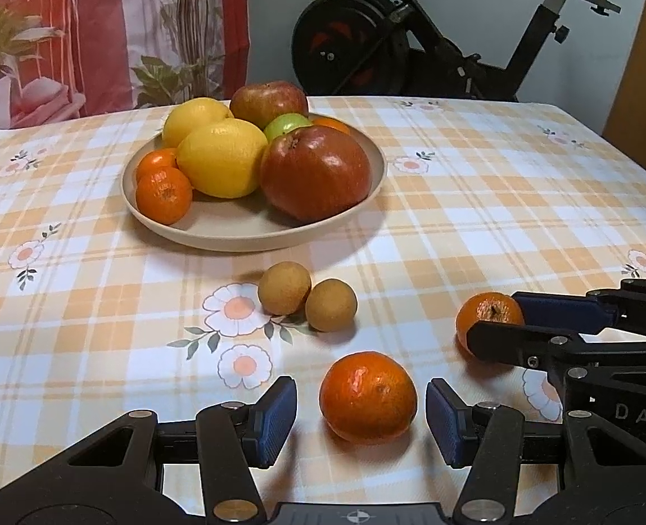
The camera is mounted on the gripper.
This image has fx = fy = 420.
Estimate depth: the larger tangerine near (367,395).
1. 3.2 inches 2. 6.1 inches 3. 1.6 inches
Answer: 2
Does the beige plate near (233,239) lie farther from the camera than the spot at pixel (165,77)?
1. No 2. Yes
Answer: 1
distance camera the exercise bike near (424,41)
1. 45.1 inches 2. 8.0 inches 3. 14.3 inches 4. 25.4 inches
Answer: 1
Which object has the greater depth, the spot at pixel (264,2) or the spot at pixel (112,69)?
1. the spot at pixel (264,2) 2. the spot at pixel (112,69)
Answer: 1
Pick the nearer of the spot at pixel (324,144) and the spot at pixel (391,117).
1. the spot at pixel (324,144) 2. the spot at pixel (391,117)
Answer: 1
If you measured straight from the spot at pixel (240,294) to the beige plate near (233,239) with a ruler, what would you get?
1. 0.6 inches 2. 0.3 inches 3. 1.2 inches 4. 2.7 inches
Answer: 3
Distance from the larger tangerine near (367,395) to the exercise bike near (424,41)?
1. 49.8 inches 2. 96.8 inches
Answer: 1
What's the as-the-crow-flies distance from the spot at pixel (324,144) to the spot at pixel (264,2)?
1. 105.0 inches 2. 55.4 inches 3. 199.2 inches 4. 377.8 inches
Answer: 2
